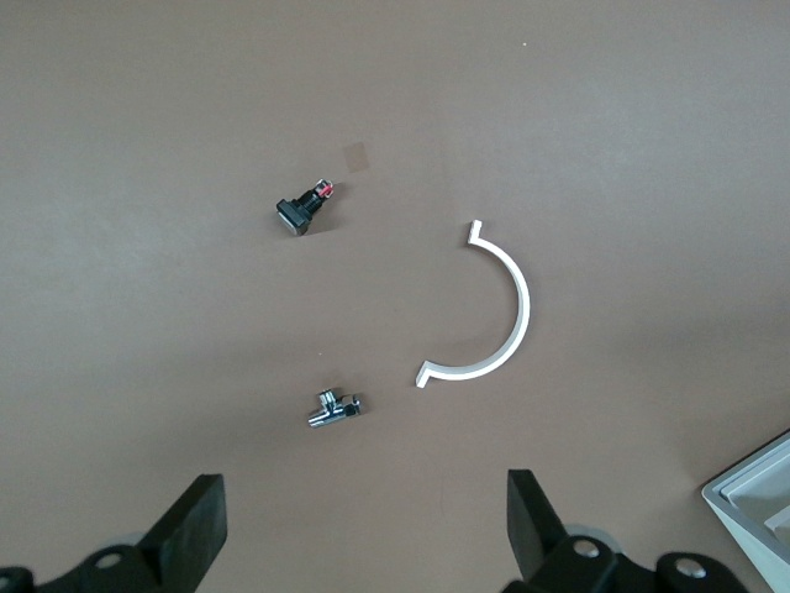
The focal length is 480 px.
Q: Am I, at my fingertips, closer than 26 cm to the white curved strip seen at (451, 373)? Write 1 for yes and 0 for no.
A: 0
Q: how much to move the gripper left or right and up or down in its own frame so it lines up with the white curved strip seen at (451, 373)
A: right: 6.8 cm, down: 5.0 cm
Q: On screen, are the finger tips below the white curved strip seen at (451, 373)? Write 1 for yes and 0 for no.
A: 1
